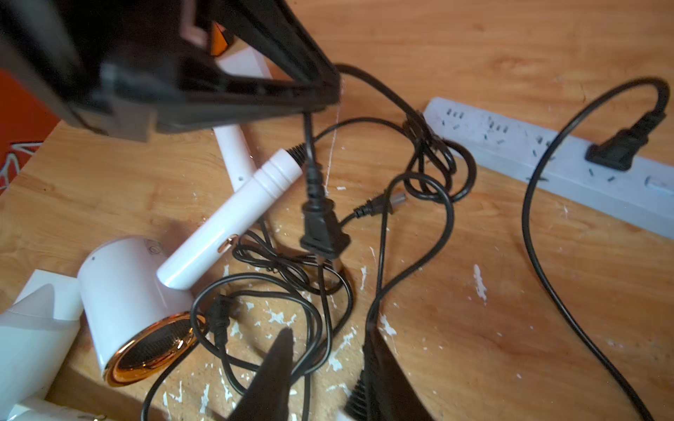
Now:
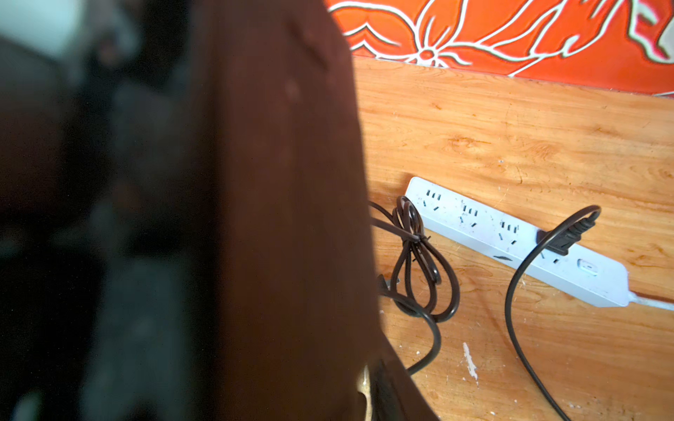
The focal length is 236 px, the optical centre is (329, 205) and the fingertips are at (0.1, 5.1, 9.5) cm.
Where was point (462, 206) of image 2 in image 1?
[489, 123]
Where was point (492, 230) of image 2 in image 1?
[525, 146]
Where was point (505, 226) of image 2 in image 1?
[543, 142]
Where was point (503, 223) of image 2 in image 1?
[540, 138]
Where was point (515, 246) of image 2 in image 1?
[555, 163]
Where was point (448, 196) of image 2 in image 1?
[473, 113]
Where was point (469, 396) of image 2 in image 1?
[473, 315]
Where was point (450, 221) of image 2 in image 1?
[471, 139]
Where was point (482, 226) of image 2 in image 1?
[512, 143]
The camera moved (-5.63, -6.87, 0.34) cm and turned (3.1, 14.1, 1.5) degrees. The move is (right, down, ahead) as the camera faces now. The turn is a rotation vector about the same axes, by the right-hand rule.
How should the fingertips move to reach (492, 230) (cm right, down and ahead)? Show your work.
Same point in image 1: (525, 146)
Lens distortion: small, but non-square pixels can throw off triangulation
Depth ≈ 26.2 cm
Right of the camera ≈ 18.1 cm
Down from the camera ≈ 2.6 cm
Offset = (right, down, depth) - fingertips = (18.1, 2.6, 26.2) - (0.1, 5.1, 9.5) = (18.0, -2.5, 16.7) cm
Between the fingers? no
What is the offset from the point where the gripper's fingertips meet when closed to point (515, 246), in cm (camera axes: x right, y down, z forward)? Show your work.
Same point in image 1: (555, 163)
Lens distortion: small, but non-square pixels can throw off triangulation
Depth ≈ 25.4 cm
Right of the camera ≈ 20.1 cm
Down from the camera ≈ 4.1 cm
Offset = (right, down, depth) - fingertips = (20.1, 4.1, 25.4) - (0.1, 5.1, 9.5) = (20.0, -1.0, 15.9) cm
Between the fingers? no
